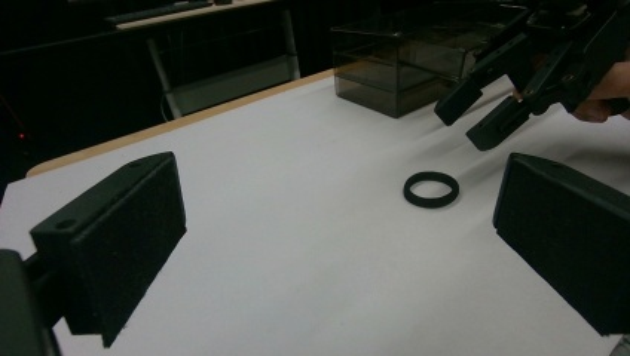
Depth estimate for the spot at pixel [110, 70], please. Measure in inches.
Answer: Approximately 67.4in
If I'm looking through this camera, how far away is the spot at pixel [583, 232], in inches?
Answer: Approximately 2.6in
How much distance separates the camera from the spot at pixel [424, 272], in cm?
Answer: Approximately 22.0cm
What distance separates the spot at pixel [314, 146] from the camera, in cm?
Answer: Approximately 39.4cm
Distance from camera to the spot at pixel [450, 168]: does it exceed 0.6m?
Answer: Nope
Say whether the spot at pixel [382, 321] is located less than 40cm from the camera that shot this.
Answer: Yep
